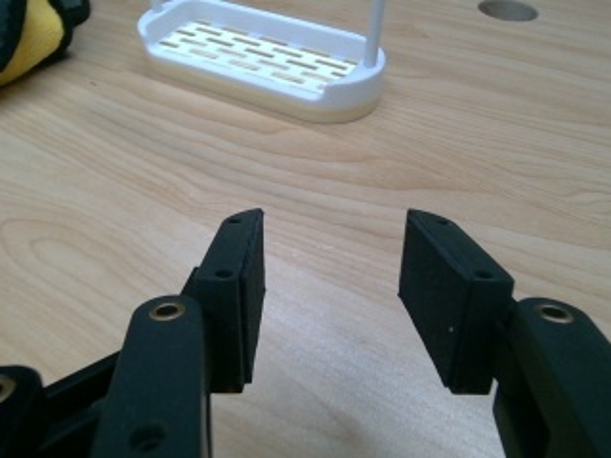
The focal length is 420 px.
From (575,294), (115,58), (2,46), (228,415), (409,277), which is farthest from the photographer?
(115,58)

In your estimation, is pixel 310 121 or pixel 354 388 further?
pixel 310 121

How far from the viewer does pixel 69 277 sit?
0.540ft

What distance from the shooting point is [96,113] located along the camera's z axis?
0.793 feet

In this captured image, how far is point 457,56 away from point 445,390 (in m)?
0.247

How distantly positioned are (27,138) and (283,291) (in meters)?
0.175

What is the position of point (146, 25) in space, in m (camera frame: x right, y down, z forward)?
(-0.104, -0.132, 0.267)

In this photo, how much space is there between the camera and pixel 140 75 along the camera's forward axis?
0.896 ft

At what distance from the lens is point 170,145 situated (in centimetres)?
22.1

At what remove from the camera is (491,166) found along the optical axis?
21.4cm

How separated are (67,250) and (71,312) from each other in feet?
0.104

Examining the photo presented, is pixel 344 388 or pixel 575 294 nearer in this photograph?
pixel 344 388

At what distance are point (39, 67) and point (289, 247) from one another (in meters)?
0.234

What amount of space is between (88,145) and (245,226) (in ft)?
0.557

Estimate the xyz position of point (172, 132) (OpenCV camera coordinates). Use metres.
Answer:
(-0.074, -0.054, 0.230)

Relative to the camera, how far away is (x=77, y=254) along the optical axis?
0.565 ft

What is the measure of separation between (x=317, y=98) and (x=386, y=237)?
92mm

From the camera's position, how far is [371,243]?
0.178 metres

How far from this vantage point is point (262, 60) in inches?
10.32

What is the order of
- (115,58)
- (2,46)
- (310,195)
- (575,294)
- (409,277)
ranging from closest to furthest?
1. (409,277)
2. (575,294)
3. (310,195)
4. (2,46)
5. (115,58)

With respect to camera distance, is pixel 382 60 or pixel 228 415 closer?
pixel 228 415

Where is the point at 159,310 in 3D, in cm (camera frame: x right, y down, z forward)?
(-2.5, 1.4, 7.0)

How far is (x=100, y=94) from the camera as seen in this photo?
0.256m
